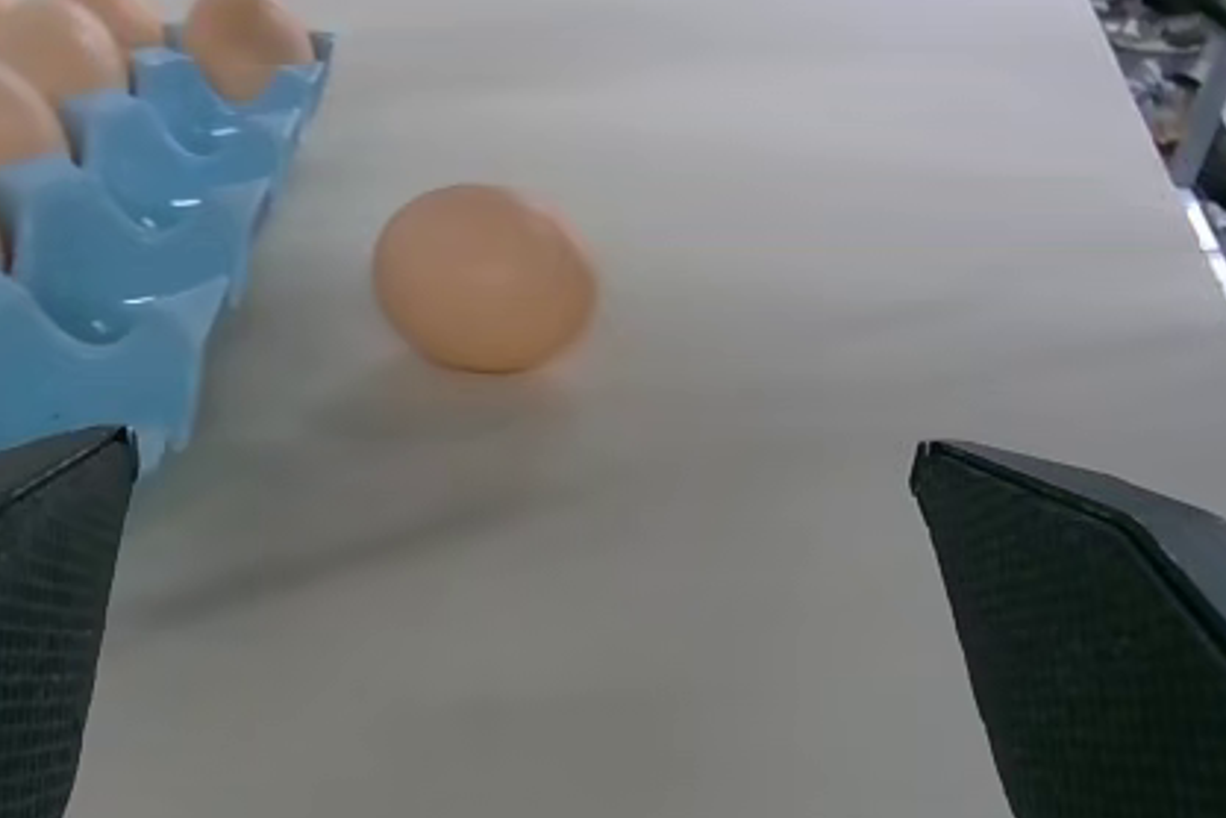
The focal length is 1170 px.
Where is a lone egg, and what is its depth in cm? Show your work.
Position in the image: (483, 281)
Edges: (374, 281), (598, 281)
Span in the image = 598 - 374 = 224 px
True span ≈ 4.8 cm
Depth = focal length × true span / span in the image = 1170 × 4.8 / 224 = 25.1 cm
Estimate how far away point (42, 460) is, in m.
0.088
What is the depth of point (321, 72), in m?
0.345
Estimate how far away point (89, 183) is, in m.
0.250
